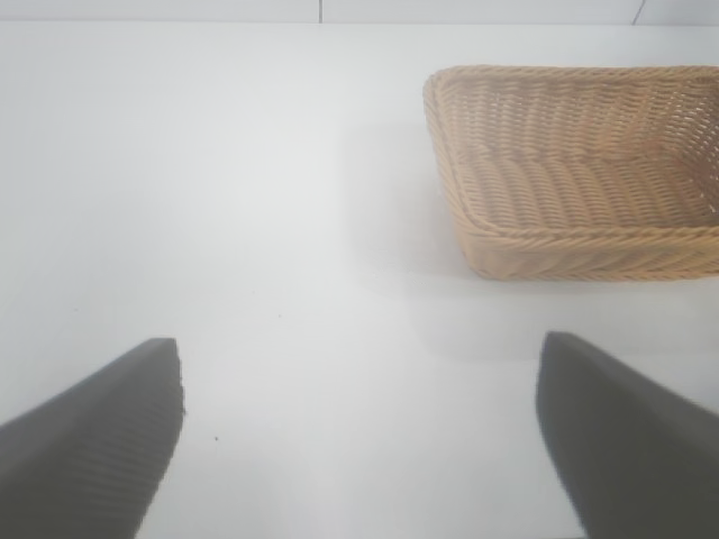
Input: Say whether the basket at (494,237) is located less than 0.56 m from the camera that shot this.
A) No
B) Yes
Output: B)
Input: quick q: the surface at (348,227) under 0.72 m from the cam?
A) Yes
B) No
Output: A)
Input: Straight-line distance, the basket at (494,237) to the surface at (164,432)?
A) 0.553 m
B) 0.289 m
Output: B)
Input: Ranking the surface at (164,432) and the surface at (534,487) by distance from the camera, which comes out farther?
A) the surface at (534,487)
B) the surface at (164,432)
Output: A)
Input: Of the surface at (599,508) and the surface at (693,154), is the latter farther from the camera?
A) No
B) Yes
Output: B)
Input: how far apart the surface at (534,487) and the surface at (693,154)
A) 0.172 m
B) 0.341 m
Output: B)
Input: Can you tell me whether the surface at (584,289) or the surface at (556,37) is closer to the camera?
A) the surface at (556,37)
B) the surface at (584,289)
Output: B)
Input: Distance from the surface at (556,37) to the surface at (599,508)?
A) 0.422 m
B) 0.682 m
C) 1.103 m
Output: B)
